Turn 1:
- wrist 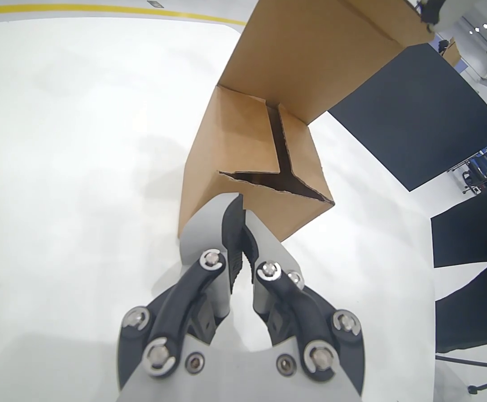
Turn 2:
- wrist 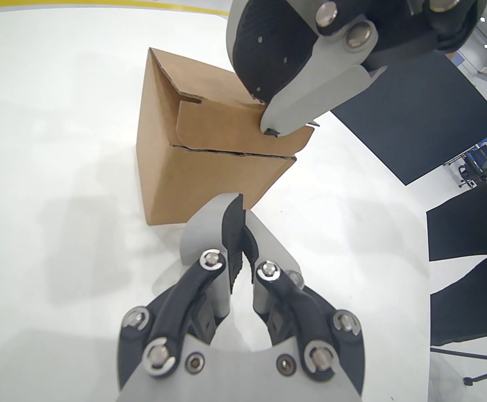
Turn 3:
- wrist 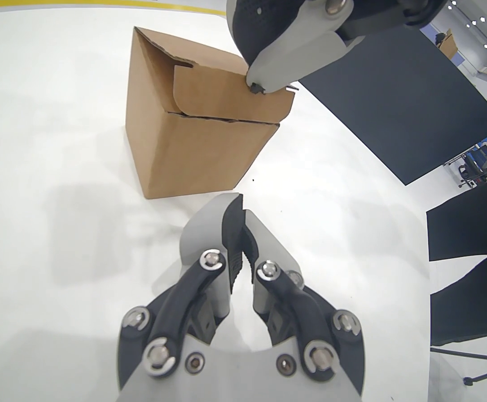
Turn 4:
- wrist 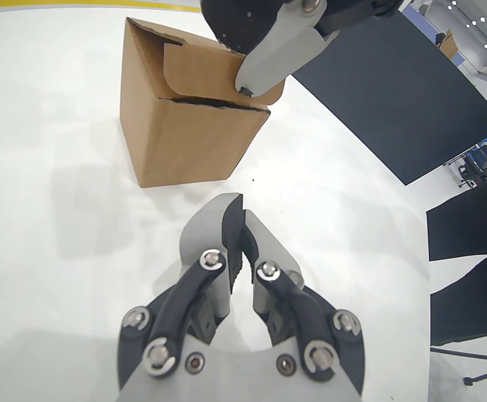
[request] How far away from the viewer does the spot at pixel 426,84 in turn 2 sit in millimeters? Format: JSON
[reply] {"answer_mm": 749}
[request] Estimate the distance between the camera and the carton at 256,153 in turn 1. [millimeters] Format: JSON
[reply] {"answer_mm": 123}
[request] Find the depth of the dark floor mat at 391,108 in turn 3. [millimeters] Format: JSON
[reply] {"answer_mm": 842}
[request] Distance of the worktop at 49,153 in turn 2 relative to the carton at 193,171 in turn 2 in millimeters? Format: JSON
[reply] {"answer_mm": 118}
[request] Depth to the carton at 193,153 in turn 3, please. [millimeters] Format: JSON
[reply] {"answer_mm": 138}
